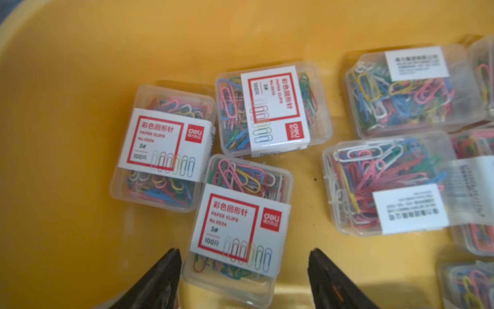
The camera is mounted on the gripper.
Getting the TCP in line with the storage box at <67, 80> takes eighty-eight millimetres left and eighty-one millimetres up.
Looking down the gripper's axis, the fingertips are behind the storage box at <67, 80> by twenty-nine millimetres.
